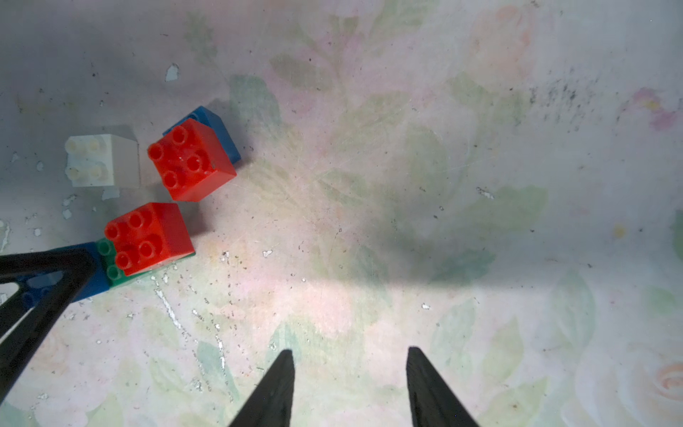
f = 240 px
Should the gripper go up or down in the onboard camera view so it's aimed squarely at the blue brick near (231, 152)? Up.
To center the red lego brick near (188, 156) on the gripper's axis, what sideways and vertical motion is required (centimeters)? Left by 8.4 centimeters, up by 5.8 centimeters.
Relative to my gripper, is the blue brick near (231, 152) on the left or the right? Left.
